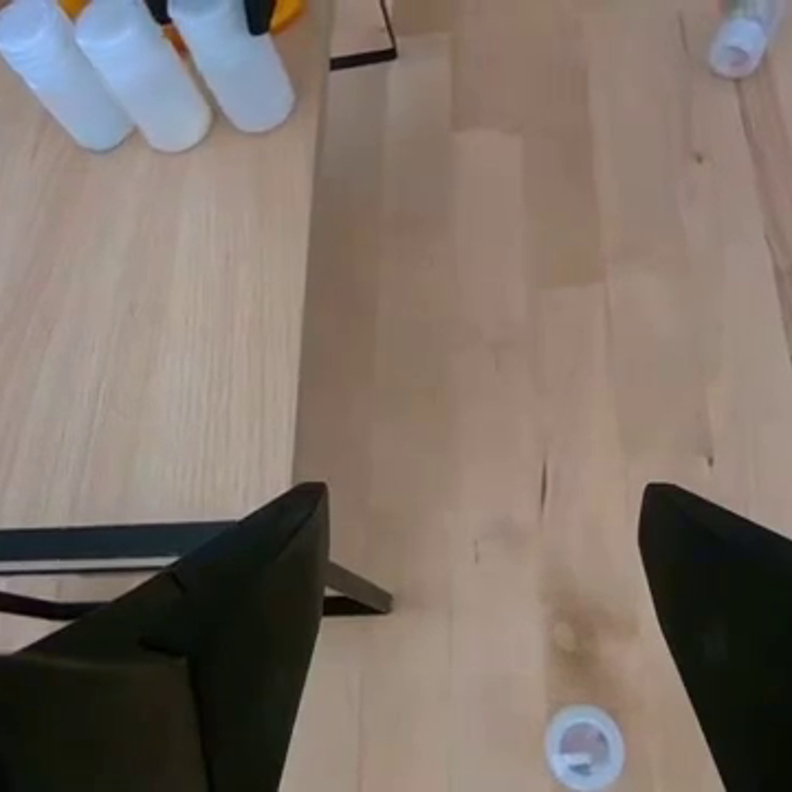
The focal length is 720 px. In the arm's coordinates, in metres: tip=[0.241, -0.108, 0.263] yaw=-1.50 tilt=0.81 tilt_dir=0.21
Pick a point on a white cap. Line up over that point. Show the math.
White cap: pixel (584, 746)
Where the gripper would land: (521, 680)
Offset right in the image ≈ 0.027 m
Offset up in the image ≈ -0.030 m
Image right, in the arm's axes = (cos(yaw), sin(yaw)) = (cos(-1.50), sin(-1.50)) = (0.071, -0.997)
Image up, in the arm's axes = (-sin(yaw), cos(yaw)) = (0.997, 0.071)
Move = offset right × image right + offset up × image up = 0.027 × (0.071, -0.997) + (-0.030) × (0.997, 0.071) = (-0.028, -0.029) m
New position = tip + move = (0.241, -0.108) + (-0.028, -0.029) = (0.213, -0.137) m
Distance to move = √((-0.028)² + (-0.029)²) = 0.040 m
Lined up to begin with (within 0.02 m)? 0.040 ≥ 0.02, so no
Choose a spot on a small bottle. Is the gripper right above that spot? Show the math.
Small bottle: pixel (135, 58)
Where the gripper would land: (521, 680)
Offset right in the image ≈ -0.137 m
Offset up in the image ≈ 0.222 m
Image right, in the arm's axes = (cos(yaw), sin(yaw)) = (cos(-1.50), sin(-1.50)) = (0.071, -0.997)
Image up, in the arm's axes = (-sin(yaw), cos(yaw)) = (0.997, 0.071)
Move = offset right × image right + offset up × image up = -0.137 × (0.071, -0.997) + 0.222 × (0.997, 0.071) = (0.212, 0.152) m
New position = tip + move = (0.241, -0.108) + (0.212, 0.152) = (0.453, 0.044) m
Distance to move = √(0.212² + 0.152²) = 0.261 m
Lined up (within 0.02 m)? 0.261 ≥ 0.02, so no
